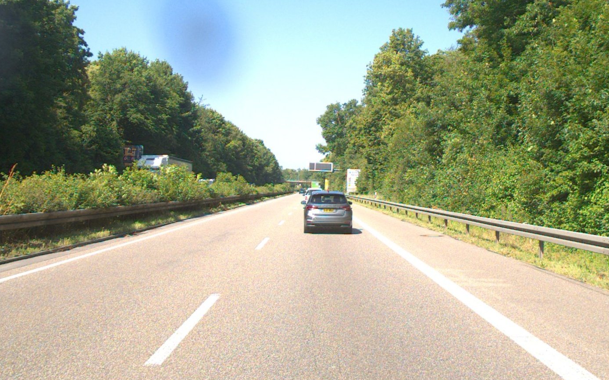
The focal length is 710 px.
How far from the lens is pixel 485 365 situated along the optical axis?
6.14m

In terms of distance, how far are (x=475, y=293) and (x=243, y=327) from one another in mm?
4121

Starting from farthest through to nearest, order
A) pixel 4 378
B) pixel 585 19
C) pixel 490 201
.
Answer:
pixel 490 201 → pixel 585 19 → pixel 4 378

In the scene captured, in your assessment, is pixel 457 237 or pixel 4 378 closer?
pixel 4 378

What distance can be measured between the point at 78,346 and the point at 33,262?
7.94 metres

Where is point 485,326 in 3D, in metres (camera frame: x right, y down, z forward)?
(2.04, 1.47, 7.91)

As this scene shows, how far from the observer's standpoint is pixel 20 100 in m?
50.2

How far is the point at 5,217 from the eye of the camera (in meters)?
15.2

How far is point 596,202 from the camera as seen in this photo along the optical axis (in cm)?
1798

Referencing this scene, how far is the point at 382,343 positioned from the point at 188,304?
326cm

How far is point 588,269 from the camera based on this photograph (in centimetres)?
1299

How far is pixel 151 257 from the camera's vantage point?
50.3ft

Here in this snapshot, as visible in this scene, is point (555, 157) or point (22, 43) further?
point (22, 43)

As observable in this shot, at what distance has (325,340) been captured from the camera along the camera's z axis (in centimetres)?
712

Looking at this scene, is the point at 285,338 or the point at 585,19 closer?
the point at 285,338

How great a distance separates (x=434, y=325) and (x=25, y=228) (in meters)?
13.9

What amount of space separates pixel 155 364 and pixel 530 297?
6040mm

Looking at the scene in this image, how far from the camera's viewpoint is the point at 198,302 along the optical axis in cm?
939

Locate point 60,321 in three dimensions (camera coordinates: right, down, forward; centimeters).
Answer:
(-277, 142, 817)

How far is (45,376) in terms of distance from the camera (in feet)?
19.0

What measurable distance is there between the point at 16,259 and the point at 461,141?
86.1 feet

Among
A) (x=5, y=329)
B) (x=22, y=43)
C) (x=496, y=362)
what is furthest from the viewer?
(x=22, y=43)

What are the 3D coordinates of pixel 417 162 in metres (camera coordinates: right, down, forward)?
(8.13, -1.90, 50.76)
